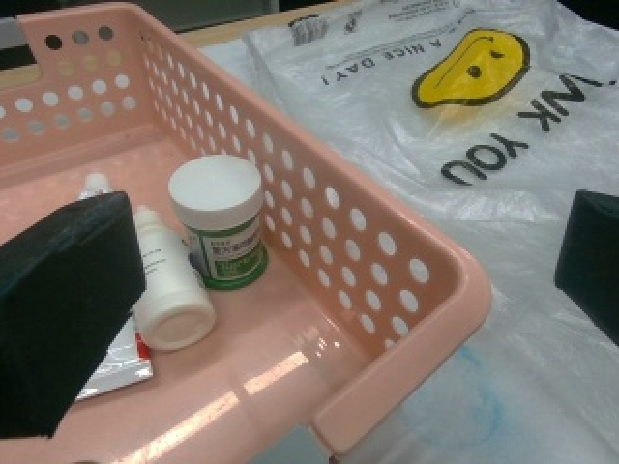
[request] If the robot turned its wrist camera as little as possible so that the white lid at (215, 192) ended up dead centre, would it turn left or right?
[reply] Left
[request] With 12 o'clock as straight ahead, which is closer to the direction of the bottle at (173, 308) for a viewer in front of the camera looking back at it: 9 o'clock or 3 o'clock?
[reply] 3 o'clock
[request] Pushing the bottle at (173, 308) rightward: does that bring it nearer the image centre?
[reply] Yes
